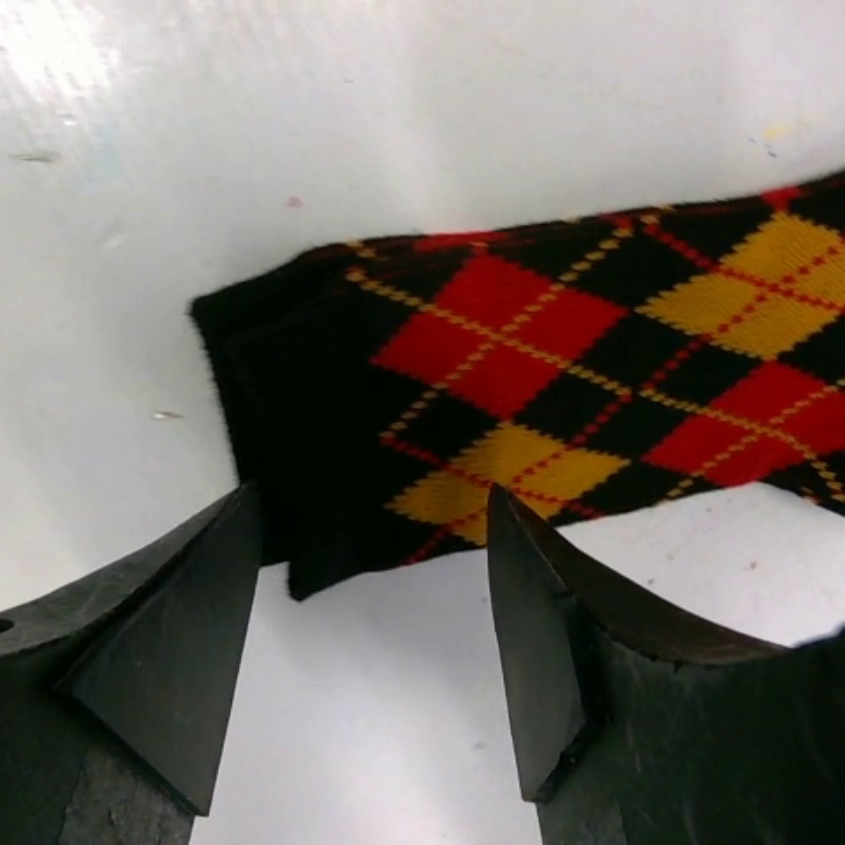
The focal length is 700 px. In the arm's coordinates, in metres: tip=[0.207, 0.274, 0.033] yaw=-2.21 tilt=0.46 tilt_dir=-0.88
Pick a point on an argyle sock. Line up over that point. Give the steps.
Argyle sock: at (602, 365)
Going straight down, the gripper lands at: (366, 473)
Gap right in the picture ≈ 0.055 m
Gap up in the picture ≈ 0.025 m
Picture right, in the arm's axes = (cos(yaw), sin(yaw)) = (cos(-2.21), sin(-2.21)) = (-0.597, -0.803)
Picture up, in the arm's axes = (-sin(yaw), cos(yaw)) = (0.803, -0.597)
Move = gap right × picture right + gap up × picture up = 0.055 × (-0.597, -0.803) + 0.025 × (0.803, -0.597) = (-0.013, -0.059) m
Target = tip + move = (0.207, 0.274) + (-0.013, -0.059) = (0.194, 0.215) m
Distance to move = √((-0.013)² + (-0.059)²) = 0.060 m
Lined up to begin with (within 0.02 m)? 0.060 ≥ 0.02, so no
